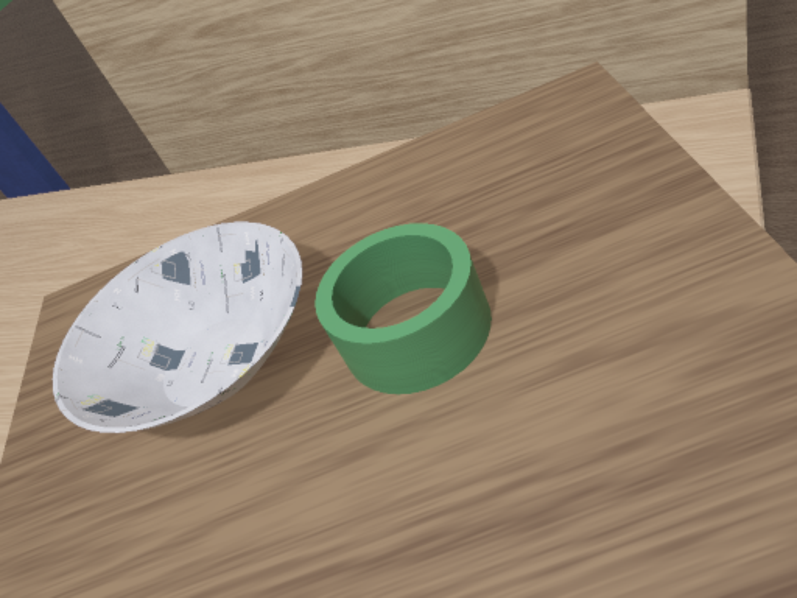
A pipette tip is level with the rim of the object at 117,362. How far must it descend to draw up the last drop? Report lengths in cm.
4.7

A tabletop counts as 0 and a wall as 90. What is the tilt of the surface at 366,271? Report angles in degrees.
90

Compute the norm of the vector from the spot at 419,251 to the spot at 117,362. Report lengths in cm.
22.0

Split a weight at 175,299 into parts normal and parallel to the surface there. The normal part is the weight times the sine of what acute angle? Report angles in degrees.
46

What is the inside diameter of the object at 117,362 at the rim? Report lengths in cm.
17.0

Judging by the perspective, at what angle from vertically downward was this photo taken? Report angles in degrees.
49

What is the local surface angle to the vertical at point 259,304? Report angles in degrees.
48

